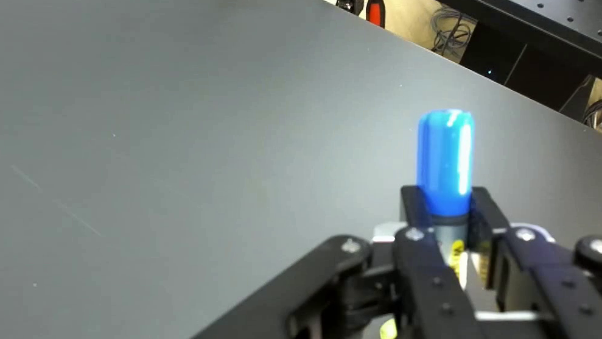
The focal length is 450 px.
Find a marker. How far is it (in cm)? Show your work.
Pixel: (446, 126)
Opposite edges: (423, 192), (470, 194)
Size in pixels = √((470 - 423)² + (194 - 192)²) = 47 px
Real size ≈ 1.7 cm
Depth = focal length × real size / size in pixels = 450 × 1.7 / 47 = 16.3 cm
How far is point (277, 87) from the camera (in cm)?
41.6
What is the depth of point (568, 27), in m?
0.413
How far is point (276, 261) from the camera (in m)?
0.348
